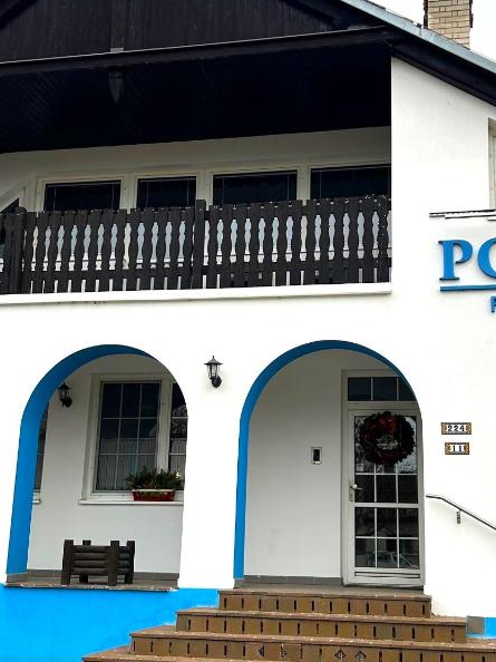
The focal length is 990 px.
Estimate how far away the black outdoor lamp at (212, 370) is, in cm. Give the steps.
Endpoints: (213, 356), (215, 388)
True span ≈ 34.1 cm
Apparent span = √((215 - 213)² + (388 - 356)²) = 32 px
Depth = focal length × true span / apparent span = 990 × 34.1 / 32 = 1055.0 cm
